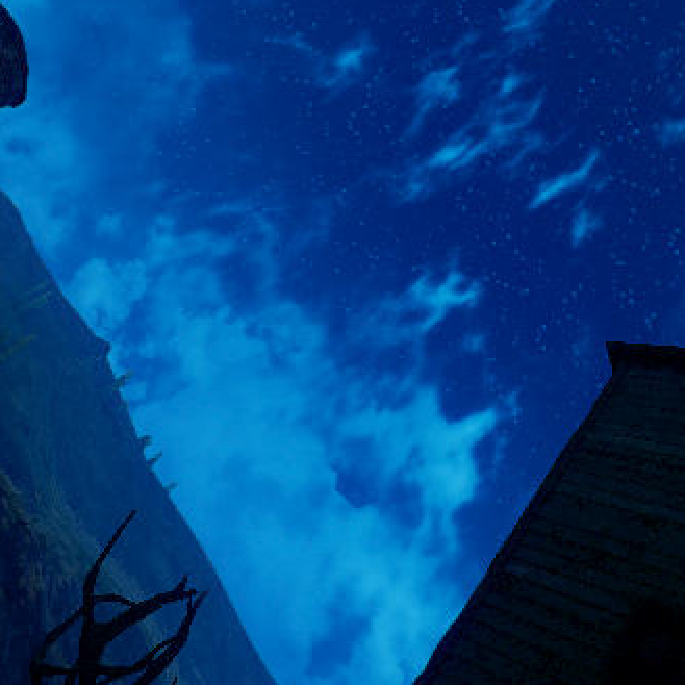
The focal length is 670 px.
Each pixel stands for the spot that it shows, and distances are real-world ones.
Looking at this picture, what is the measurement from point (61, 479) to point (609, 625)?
73533mm

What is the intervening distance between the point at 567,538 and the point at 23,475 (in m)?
54.7

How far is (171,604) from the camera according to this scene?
84402 millimetres

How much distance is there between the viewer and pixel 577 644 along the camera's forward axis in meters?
6.86

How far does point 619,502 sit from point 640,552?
2.43 ft

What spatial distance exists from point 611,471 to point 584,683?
2.72 meters

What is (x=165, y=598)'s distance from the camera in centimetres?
1328

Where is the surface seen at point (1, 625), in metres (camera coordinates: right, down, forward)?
(-12.35, 9.93, 27.03)

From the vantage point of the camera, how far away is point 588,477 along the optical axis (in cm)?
855

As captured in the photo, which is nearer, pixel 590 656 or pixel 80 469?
pixel 590 656

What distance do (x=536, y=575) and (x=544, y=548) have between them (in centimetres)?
36

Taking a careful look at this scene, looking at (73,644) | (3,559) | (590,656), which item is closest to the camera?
(590,656)

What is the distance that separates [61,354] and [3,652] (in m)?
57.7

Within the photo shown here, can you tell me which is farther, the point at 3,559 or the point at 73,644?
the point at 73,644

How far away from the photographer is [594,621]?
22.8 ft

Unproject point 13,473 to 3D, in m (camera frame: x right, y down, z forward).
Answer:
(-24.45, 9.13, 53.57)

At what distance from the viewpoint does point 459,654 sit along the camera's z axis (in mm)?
7268

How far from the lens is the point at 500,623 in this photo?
7.37m

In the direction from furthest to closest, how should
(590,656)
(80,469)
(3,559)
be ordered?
(80,469)
(3,559)
(590,656)

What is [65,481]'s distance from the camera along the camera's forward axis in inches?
2903

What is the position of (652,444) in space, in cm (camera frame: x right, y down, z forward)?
(398, 122, 858)

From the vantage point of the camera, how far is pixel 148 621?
2877 inches
